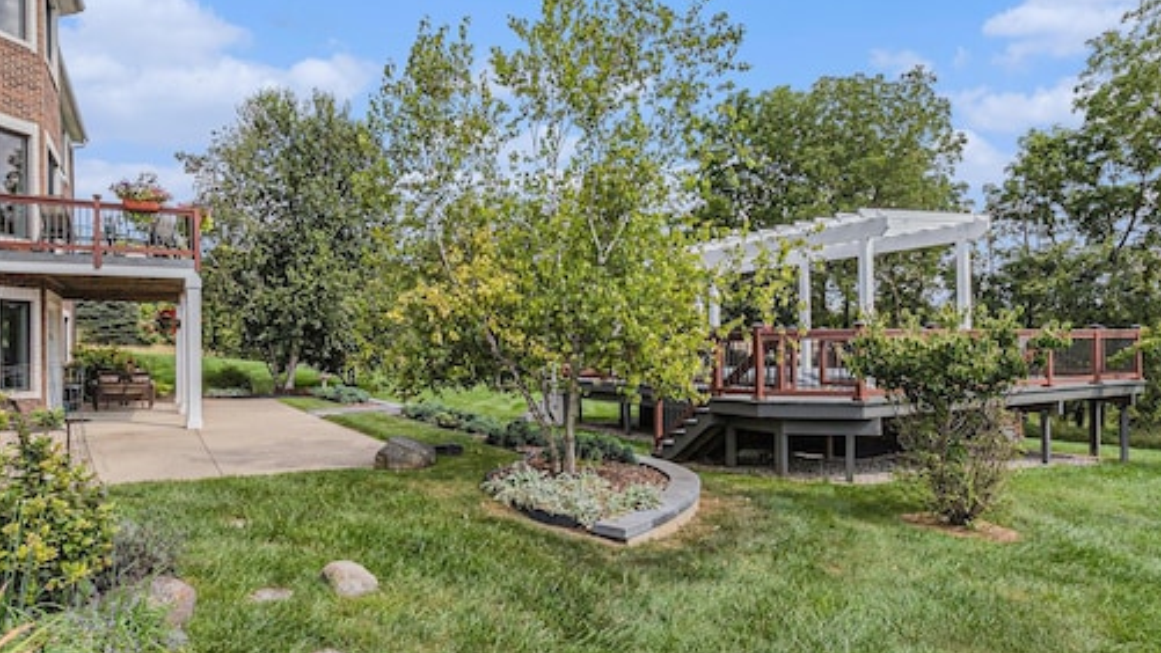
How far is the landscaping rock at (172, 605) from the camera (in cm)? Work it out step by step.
Opposite edges: (172, 575), (172, 627)
Physical size ≈ 26.0 cm
Apparent size = 627 - 575 = 52 px
Focal length ≈ 730 px
Distance = focal length * physical size / apparent size = 730 * 26.0 / 52 = 365.0 cm
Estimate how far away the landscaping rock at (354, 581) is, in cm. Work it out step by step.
Opposite edges: (322, 578), (377, 578)
Physical size ≈ 33.0 cm
Apparent size = 377 - 322 = 55 px
Distance = focal length * physical size / apparent size = 730 * 33.0 / 55 = 438.0 cm
